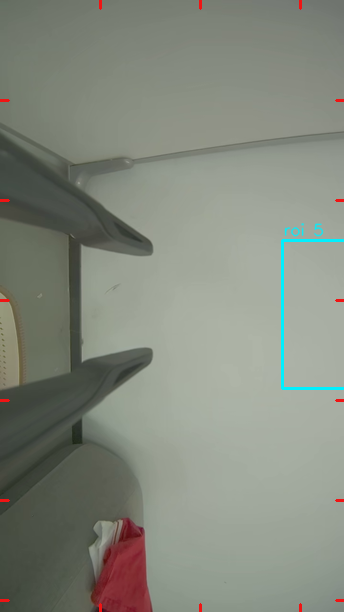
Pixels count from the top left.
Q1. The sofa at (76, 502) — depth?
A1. Its depth is about 556 mm.

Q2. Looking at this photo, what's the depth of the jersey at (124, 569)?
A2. Approximately 457 mm.

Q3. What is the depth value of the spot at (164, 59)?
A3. Somewhere near 307 mm.

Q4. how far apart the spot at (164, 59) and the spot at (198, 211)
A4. ~305 mm

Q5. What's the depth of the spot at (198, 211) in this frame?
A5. Roughly 586 mm.

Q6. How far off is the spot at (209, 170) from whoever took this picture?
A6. Somewhere near 563 mm.

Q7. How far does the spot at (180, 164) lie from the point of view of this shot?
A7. Roughly 584 mm.

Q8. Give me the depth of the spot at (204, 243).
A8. Depth: 590 mm.

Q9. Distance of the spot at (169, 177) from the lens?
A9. The spot at (169, 177) sits about 599 mm away.

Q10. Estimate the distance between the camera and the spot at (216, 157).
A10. The spot at (216, 157) sits about 551 mm away.

